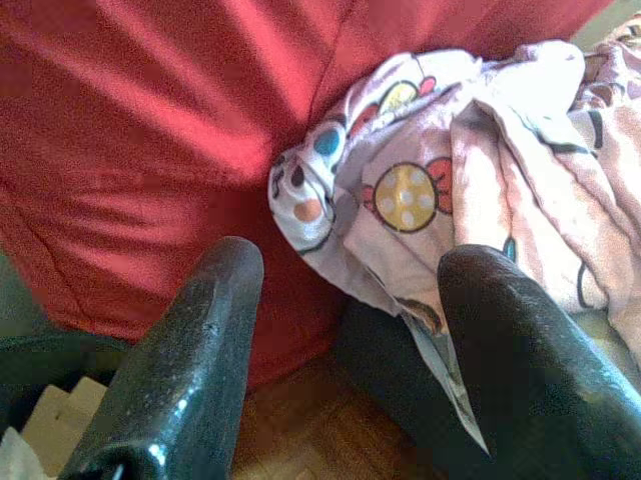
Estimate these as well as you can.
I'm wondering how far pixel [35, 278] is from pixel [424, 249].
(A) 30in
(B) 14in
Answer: (B)
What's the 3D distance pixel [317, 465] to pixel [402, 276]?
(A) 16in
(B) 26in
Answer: (A)
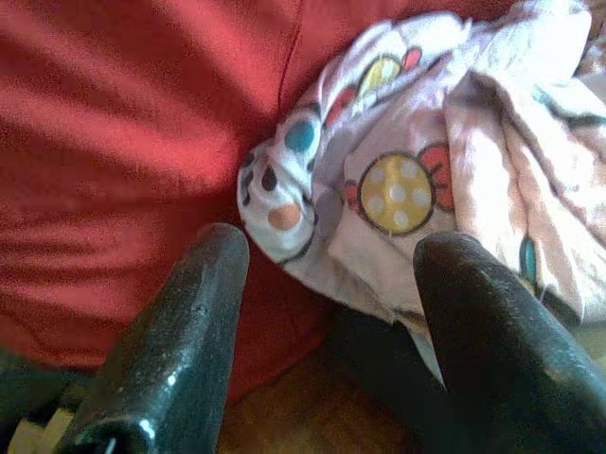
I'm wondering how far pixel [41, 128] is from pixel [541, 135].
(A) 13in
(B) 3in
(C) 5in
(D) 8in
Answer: (A)
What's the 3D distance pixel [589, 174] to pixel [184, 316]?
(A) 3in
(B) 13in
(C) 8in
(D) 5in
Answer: (B)
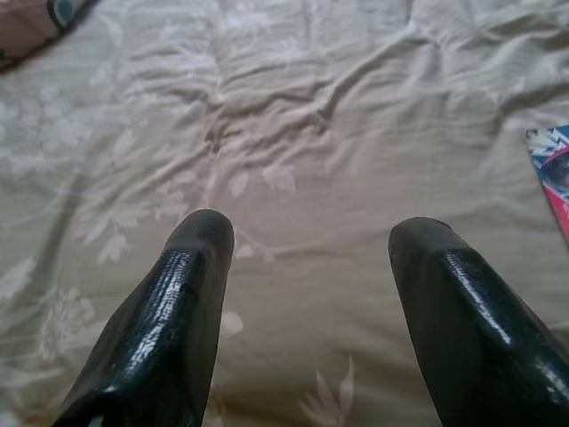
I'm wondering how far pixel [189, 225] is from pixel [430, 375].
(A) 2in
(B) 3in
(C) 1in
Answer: (B)
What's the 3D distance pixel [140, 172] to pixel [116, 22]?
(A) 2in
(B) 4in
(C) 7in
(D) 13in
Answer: (D)
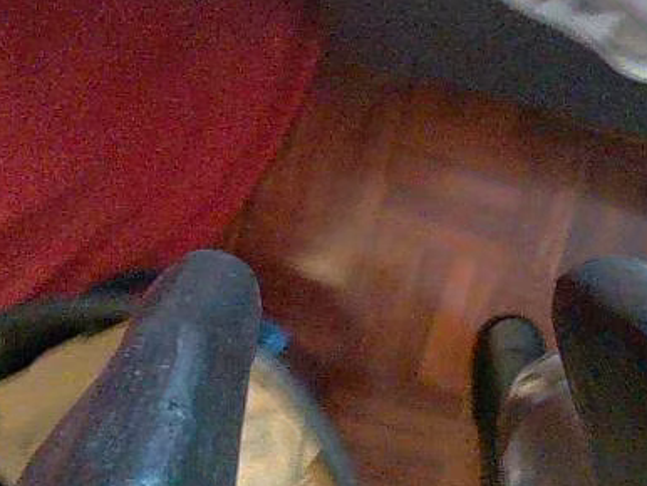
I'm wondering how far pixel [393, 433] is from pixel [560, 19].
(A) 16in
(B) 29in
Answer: (A)
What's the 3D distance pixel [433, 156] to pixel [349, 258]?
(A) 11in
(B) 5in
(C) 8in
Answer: (B)
